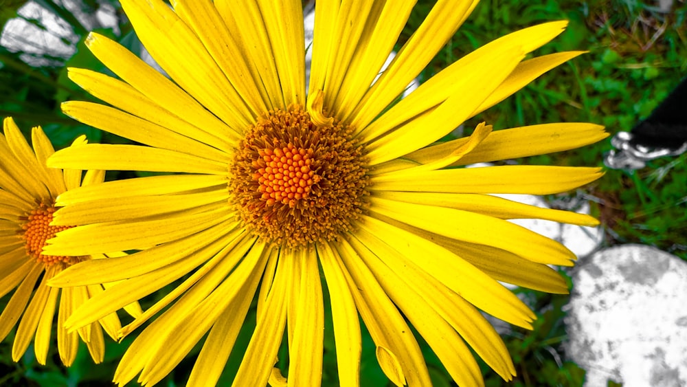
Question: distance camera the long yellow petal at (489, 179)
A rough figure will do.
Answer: Approximately 3 inches

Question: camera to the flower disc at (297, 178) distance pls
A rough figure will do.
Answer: Approximately 3 inches

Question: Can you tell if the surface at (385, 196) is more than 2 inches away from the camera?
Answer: Yes

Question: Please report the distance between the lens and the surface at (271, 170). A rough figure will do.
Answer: Approximately 3 inches

